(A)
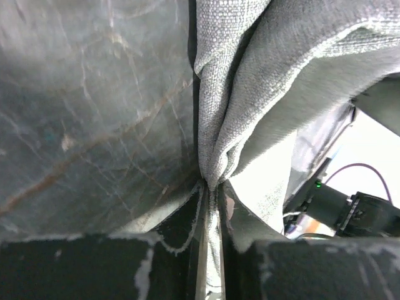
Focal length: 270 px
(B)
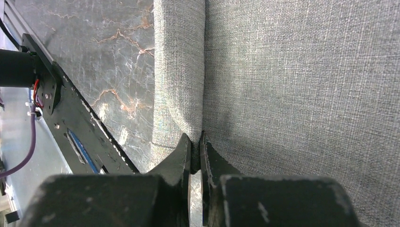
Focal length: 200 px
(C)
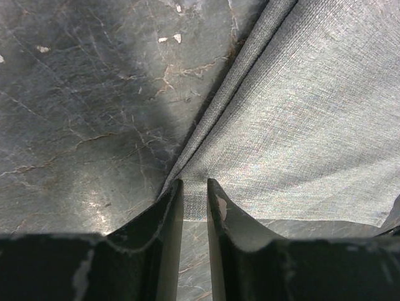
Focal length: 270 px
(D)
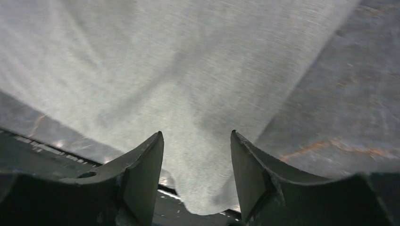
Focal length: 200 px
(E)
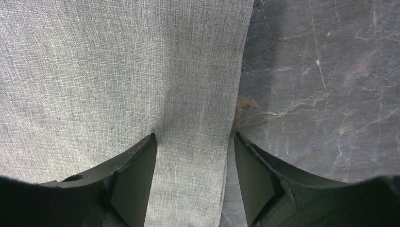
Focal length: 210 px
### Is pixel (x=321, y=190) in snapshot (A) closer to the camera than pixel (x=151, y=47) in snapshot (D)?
no

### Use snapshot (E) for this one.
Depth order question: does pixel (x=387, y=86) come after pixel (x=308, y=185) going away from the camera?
yes

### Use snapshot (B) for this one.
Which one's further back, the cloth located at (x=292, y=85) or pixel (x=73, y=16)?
pixel (x=73, y=16)

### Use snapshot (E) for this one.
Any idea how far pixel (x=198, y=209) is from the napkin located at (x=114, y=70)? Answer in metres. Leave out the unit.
0.143

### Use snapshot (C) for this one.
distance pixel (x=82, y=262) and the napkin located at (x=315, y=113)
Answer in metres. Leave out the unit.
0.152

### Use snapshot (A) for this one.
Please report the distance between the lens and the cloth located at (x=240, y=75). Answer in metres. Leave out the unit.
0.101

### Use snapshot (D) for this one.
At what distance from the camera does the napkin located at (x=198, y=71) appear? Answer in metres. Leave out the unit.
0.216

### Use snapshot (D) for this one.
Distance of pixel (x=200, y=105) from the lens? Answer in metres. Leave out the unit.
0.225

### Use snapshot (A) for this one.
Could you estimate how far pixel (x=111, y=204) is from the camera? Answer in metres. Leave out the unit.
0.103

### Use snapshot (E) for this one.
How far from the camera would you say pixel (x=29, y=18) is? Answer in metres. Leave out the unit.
0.114

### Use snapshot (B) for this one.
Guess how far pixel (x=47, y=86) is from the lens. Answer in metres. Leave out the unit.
0.341

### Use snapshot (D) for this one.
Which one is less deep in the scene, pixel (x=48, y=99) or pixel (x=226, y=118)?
pixel (x=226, y=118)

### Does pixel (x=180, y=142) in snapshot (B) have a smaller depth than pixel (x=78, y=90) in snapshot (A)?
no

